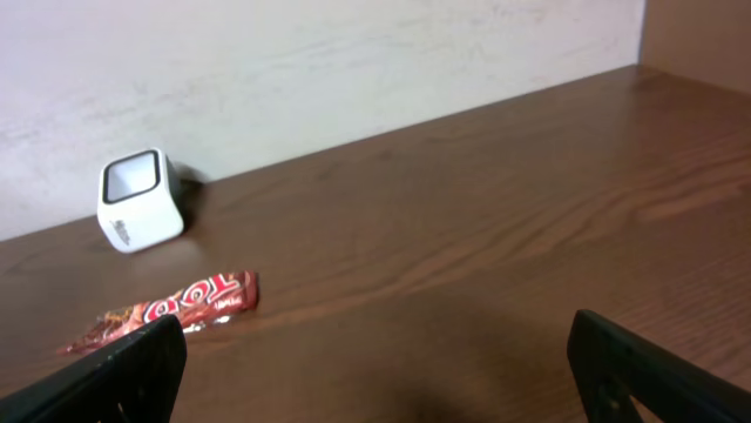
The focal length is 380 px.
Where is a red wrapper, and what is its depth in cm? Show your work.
Pixel: (220, 295)
Edges: (59, 353), (257, 286)
Size in pixels = √((257 − 59)² + (353 − 286)²) = 209 px
Physical size ≈ 19.6 cm
Depth = focal length × physical size / size in pixels = 380 × 19.6 / 209 = 35.6 cm
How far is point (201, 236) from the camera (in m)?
0.471
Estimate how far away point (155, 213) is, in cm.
45.9
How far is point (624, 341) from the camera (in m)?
0.076
